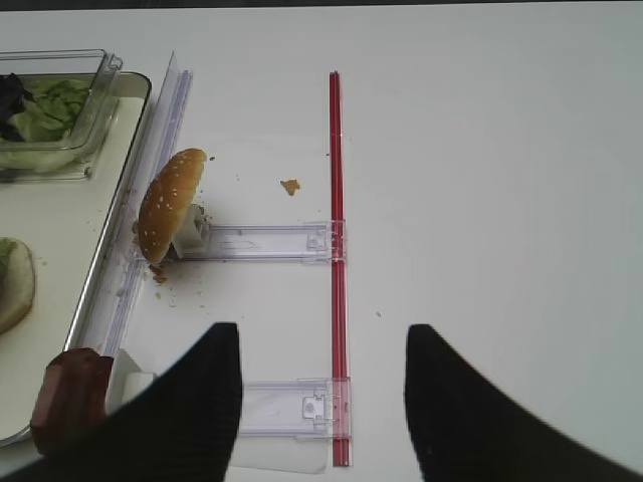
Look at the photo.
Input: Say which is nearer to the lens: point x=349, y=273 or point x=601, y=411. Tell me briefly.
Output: Looks like point x=601, y=411.
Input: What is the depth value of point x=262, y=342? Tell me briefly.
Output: Depth: 355 mm.
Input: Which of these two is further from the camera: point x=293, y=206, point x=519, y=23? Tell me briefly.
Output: Farther: point x=519, y=23
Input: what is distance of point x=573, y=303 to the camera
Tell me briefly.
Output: 372 mm or so.
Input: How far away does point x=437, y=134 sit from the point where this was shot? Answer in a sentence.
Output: The camera is 484 mm from point x=437, y=134.
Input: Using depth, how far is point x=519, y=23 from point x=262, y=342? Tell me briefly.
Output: approx 493 mm
